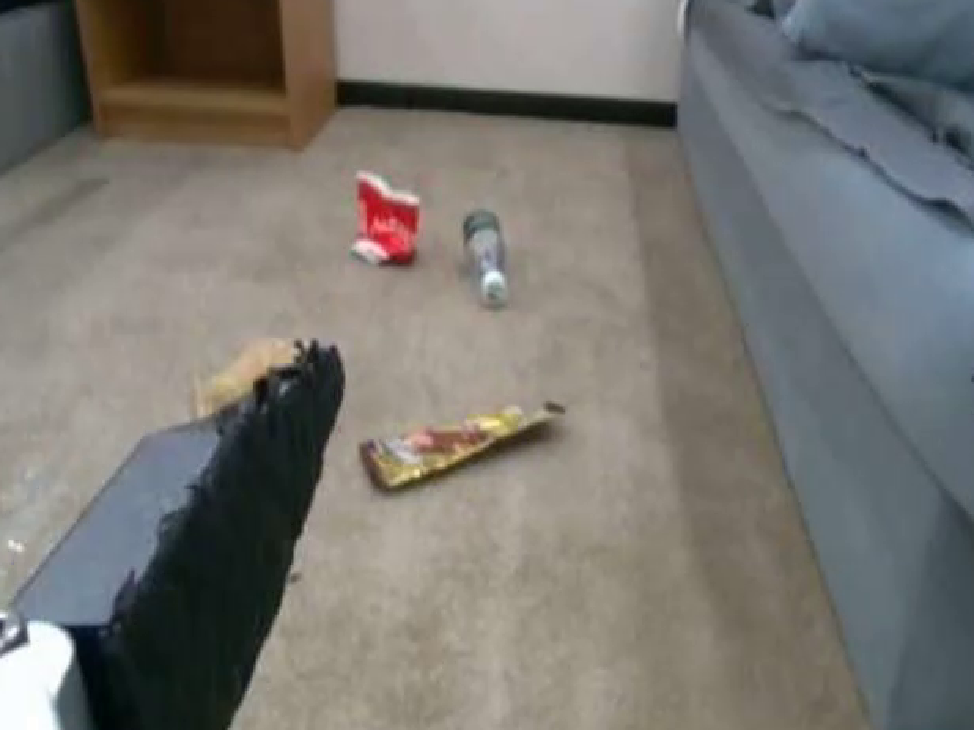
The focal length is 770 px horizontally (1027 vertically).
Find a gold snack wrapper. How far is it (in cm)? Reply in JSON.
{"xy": [402, 460], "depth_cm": 78.7}
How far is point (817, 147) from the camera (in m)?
0.667
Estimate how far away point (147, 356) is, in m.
0.925
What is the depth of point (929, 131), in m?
0.626
